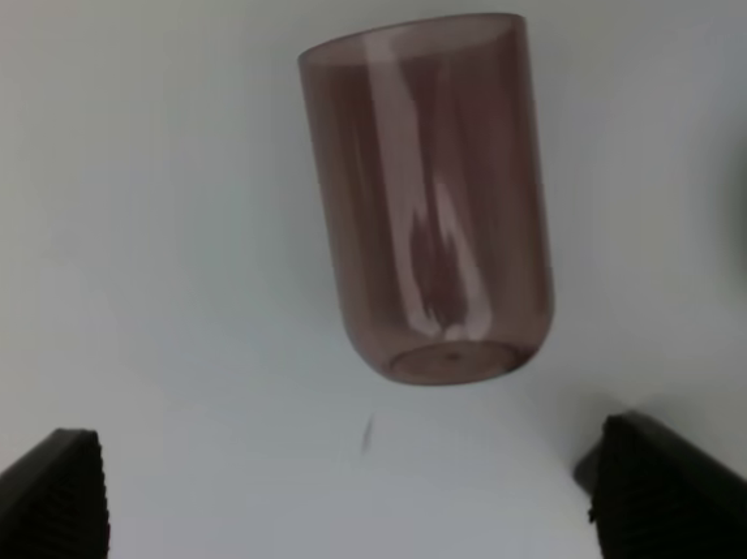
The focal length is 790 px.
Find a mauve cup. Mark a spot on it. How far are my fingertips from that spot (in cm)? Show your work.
Where the fingertips would meet: at (358, 444), depth ≈ 12.4 cm
Mauve cup: at (421, 106), depth ≈ 22.1 cm
Ahead = object depth − fingertip depth = 22.1 − 12.4 = 9.7 cm
Right of the fingertips ≈ 2.0 cm
Down from the fingertips ≈ -7.1 cm
Distance = √(ahead² + right² + down²) = √(9.7² + 2.0² + (-7.1)²) = 12.2 cm
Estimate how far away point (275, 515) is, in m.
0.290
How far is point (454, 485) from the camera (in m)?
0.291
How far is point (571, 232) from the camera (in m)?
0.289
